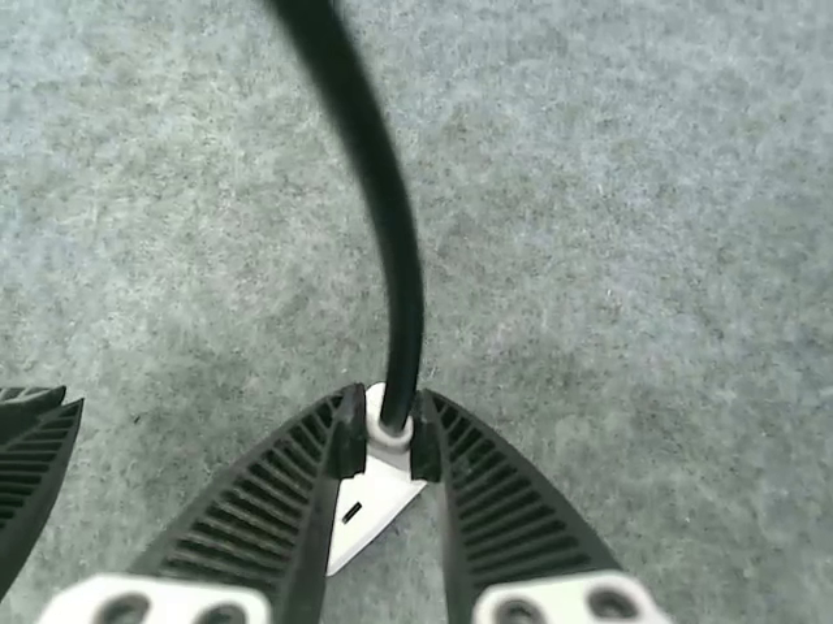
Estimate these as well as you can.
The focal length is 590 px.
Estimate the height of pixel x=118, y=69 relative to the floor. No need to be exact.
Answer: 0 cm.
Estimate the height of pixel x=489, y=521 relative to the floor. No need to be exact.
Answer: 9 cm.
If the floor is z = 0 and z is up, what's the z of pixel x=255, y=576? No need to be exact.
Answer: 10 cm.
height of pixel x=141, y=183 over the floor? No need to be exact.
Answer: 0 cm.
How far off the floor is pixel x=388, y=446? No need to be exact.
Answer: 4 cm.
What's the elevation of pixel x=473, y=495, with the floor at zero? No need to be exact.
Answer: 8 cm.
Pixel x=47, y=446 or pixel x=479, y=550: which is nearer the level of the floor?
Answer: Pixel x=47, y=446.
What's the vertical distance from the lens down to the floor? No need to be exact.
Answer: 18 cm.
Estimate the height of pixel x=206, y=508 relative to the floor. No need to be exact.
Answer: 9 cm.
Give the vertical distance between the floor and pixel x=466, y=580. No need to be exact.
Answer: 9 cm.
